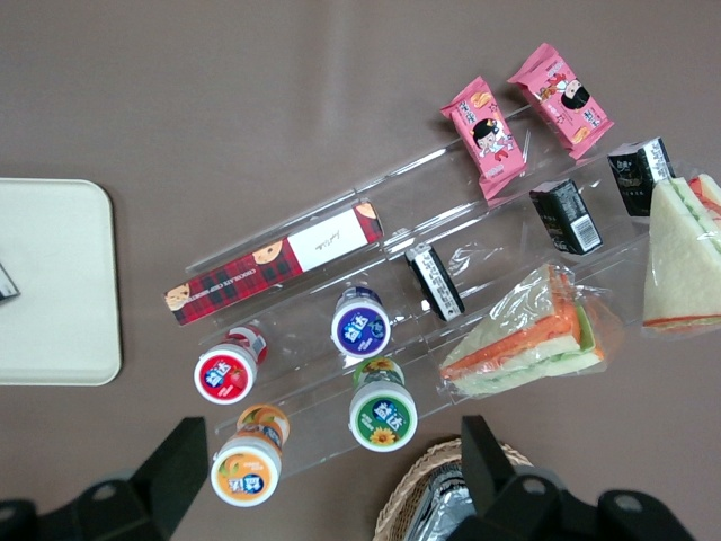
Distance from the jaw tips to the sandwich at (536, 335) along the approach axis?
Close to 180 mm.

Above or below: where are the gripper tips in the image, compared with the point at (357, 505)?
The gripper tips appear above the point at (357, 505) in the image.

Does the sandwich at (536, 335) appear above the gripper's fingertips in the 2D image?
Yes.

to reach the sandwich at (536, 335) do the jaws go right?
Yes

